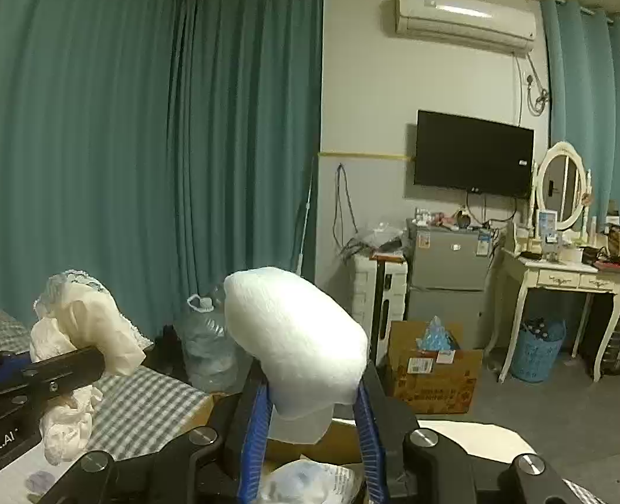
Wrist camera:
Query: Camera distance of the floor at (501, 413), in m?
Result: 1.44 metres
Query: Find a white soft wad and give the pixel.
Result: (299, 335)
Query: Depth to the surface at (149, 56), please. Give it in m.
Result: 1.70 metres
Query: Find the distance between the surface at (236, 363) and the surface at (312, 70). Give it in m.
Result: 1.70 metres
